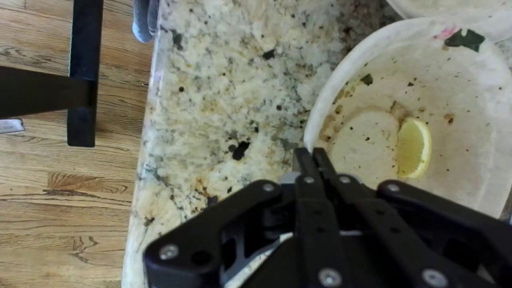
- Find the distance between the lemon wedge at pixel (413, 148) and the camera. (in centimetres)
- 24.0 cm
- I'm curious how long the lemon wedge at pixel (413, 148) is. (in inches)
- 1.9 in
